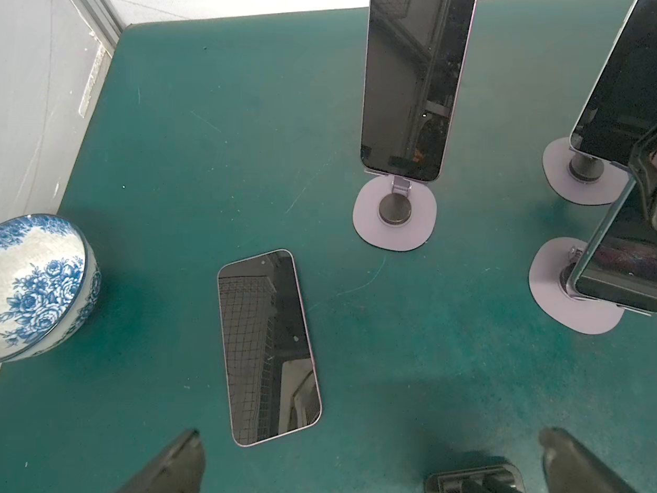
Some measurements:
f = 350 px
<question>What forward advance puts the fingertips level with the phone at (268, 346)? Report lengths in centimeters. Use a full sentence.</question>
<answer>The along-axis distance from the fingertips to the phone at (268, 346) works out to 16.9 cm.</answer>
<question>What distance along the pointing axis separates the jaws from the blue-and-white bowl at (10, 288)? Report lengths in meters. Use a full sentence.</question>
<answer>The axial distance from the jaws to the blue-and-white bowl at (10, 288) is 0.205 m.</answer>
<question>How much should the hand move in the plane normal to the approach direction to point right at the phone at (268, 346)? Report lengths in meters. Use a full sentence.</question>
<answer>To center the phone at (268, 346) on the tool axis, the gripper moves 0.086 m left and 0.112 m down.</answer>
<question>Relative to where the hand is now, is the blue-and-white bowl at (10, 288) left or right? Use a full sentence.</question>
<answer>Measured against the claw, the blue-and-white bowl at (10, 288) lies left.</answer>
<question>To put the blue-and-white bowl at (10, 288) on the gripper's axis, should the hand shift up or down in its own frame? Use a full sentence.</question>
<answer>To aim directly at the blue-and-white bowl at (10, 288), the end effector must shift, in its own frame, down.</answer>
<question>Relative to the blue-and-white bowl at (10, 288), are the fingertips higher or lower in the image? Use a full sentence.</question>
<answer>In the image, the fingertips appear lower than the blue-and-white bowl at (10, 288).</answer>
